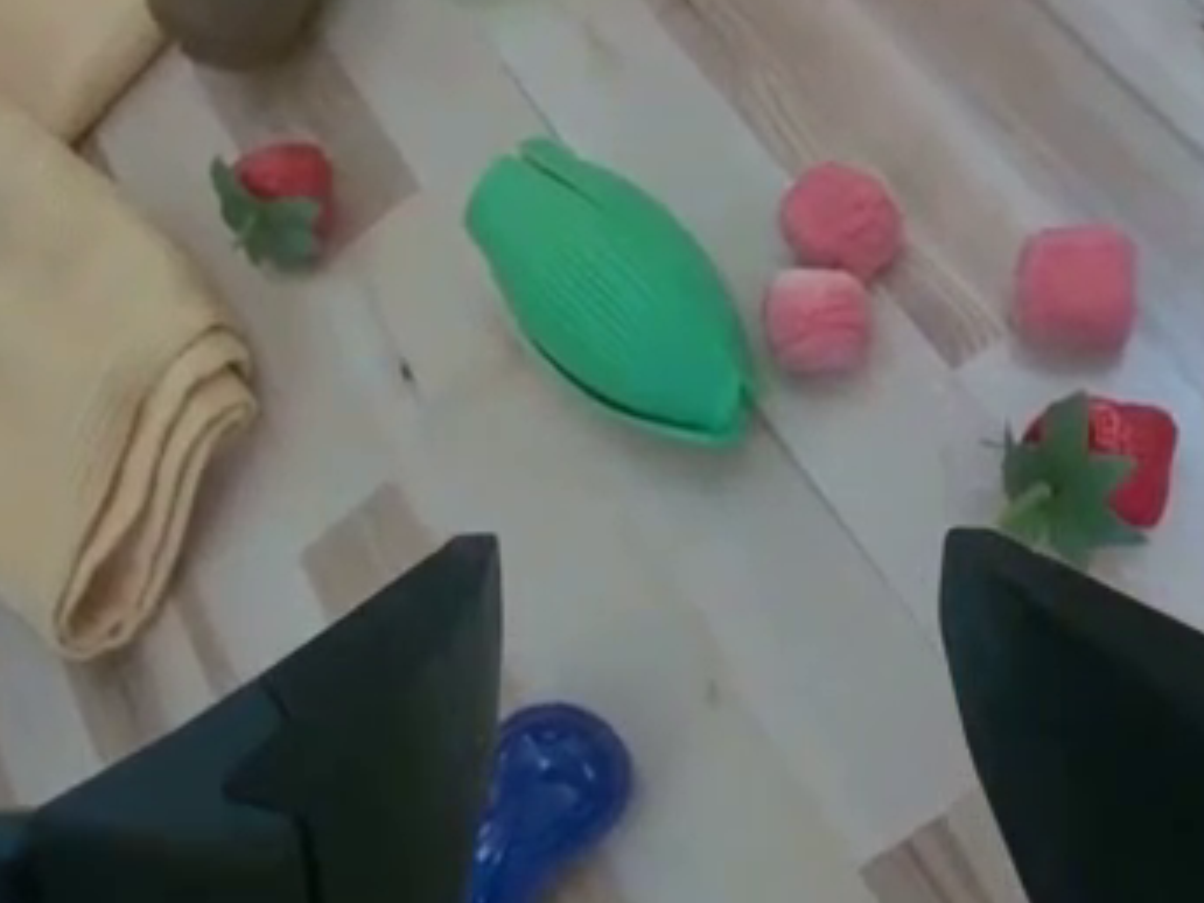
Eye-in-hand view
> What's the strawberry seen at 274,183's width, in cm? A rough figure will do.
3 centimetres
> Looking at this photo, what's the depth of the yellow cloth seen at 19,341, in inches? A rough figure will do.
15 inches
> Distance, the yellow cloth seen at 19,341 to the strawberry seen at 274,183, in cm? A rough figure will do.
11 centimetres
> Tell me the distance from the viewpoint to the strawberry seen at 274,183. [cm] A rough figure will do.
34 centimetres
